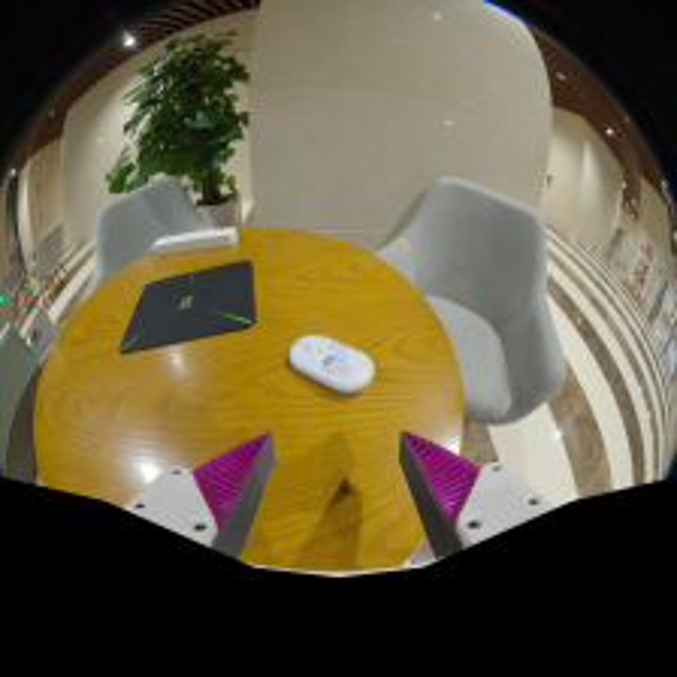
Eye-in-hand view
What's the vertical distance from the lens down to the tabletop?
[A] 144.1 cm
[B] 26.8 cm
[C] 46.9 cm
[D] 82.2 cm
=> [B] 26.8 cm
